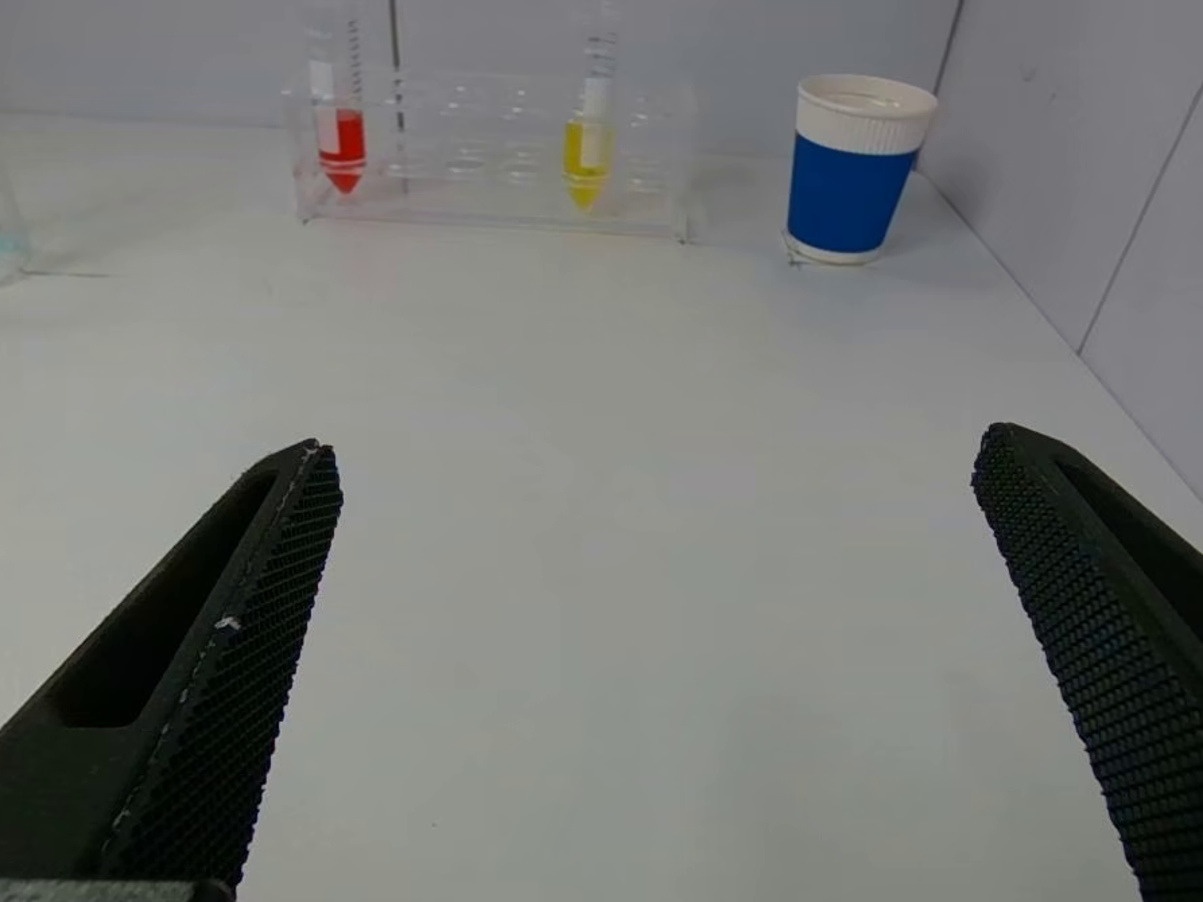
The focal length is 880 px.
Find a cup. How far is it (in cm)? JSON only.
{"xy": [861, 112], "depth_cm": 45.9}
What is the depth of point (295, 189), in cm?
51.9
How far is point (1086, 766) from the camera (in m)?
0.251
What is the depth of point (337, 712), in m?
0.252
